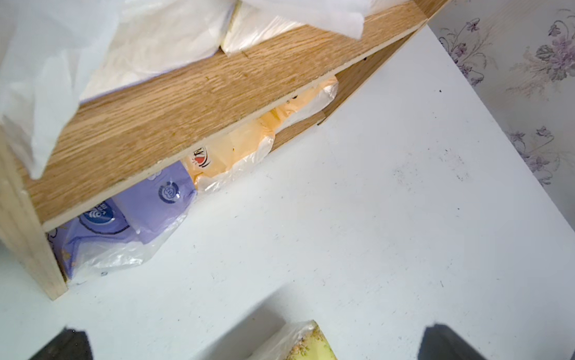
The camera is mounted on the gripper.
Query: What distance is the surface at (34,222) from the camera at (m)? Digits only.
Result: 0.105
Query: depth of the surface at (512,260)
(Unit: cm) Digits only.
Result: 51.3
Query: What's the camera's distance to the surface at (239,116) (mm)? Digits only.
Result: 172
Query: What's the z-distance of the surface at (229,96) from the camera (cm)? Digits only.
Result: 17.3
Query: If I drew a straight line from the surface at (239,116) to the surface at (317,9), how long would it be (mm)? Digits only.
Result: 65
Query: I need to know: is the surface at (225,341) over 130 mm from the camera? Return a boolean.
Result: True
